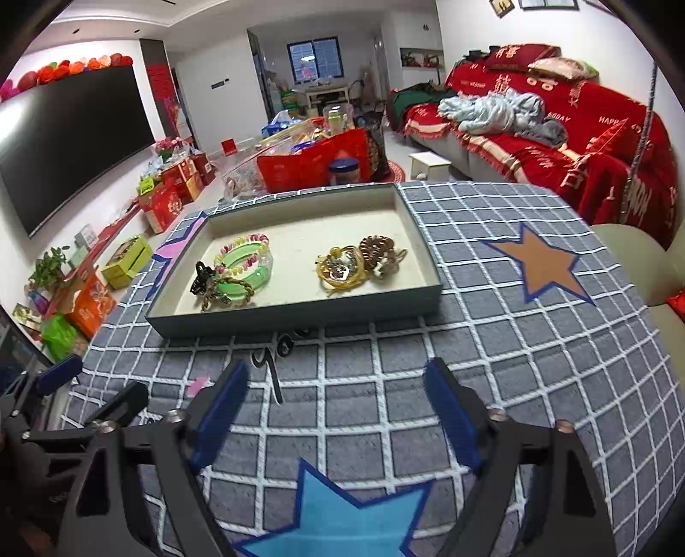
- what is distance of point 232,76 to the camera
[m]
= 3.093
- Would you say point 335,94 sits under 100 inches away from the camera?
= No
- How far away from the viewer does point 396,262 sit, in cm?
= 26.3
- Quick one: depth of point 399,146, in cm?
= 236.5
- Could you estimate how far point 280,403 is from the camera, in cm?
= 18.4
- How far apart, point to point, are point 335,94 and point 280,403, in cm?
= 617.9
